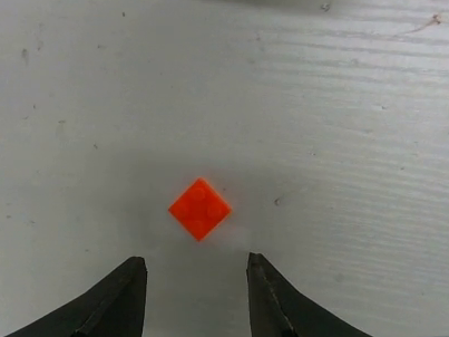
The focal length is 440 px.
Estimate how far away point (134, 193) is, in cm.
15.8
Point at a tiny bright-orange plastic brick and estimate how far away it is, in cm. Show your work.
Position in the image: (201, 209)
Edge pixels: (183, 193), (216, 226)
Size in the image = sqrt((216 - 183)^2 + (226 - 193)^2) = 47 px
True size ≈ 1.6 cm
Depth = focal length * true size / size in the image = 440 * 1.6 / 47 = 15.0 cm
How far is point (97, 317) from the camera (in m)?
0.09
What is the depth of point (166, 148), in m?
0.15
